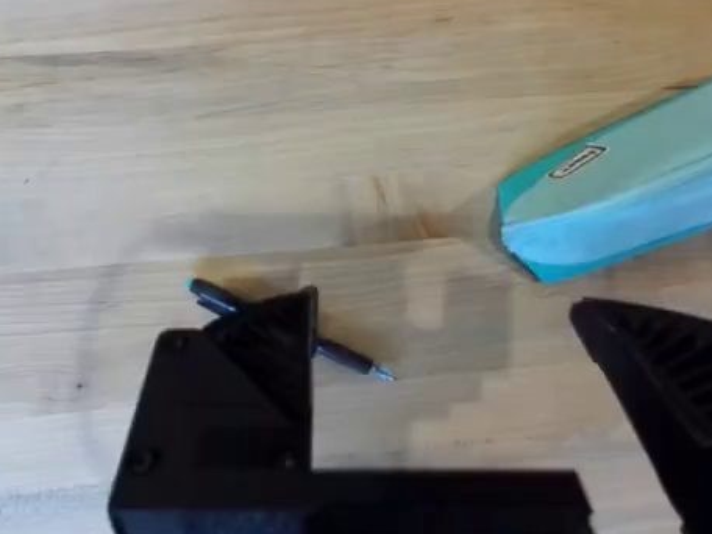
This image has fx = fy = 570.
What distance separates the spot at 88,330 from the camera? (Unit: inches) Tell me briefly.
Estimated at 13.8 in.
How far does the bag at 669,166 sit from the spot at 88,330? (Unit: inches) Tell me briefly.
Estimated: 13.7 in.
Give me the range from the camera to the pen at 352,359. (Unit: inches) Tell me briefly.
Roughly 14.4 in.
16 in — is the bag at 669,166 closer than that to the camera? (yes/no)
yes
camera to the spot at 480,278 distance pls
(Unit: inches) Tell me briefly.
Around 15.3 in.
